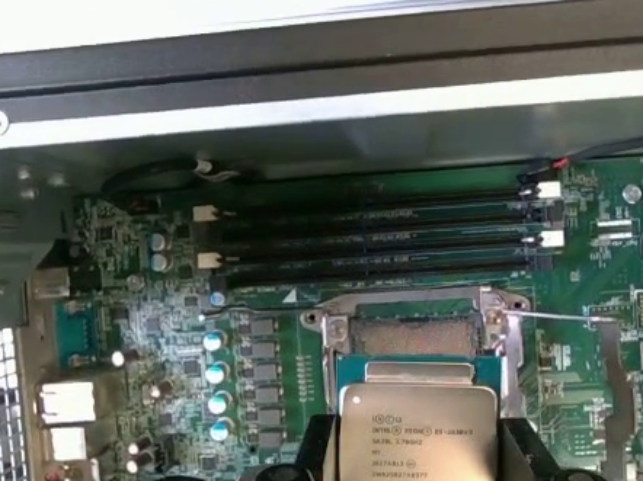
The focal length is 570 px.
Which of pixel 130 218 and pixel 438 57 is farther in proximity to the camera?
pixel 130 218

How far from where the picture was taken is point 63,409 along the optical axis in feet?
0.819

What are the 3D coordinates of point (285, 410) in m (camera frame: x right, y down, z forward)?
(-0.016, 0.079, 0.263)

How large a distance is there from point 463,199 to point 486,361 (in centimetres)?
11.7

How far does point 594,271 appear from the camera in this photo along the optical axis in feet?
0.802

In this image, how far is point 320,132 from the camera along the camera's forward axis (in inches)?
7.41

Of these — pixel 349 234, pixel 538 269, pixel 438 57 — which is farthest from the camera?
pixel 349 234

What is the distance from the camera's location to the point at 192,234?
0.894ft

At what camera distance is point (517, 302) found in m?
0.249

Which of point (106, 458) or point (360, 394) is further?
point (106, 458)

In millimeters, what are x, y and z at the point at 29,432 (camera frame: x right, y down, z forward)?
(-121, 80, 244)

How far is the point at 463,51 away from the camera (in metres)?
0.107

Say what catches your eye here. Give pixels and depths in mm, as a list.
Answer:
- open socket (412, 332): 250 mm
- cpu (416, 455): 137 mm

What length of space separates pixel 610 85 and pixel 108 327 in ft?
0.801

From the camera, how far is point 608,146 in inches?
8.73

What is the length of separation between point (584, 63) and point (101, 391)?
23.3 cm

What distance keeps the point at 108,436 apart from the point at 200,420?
41mm

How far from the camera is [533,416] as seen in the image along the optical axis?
0.811 ft
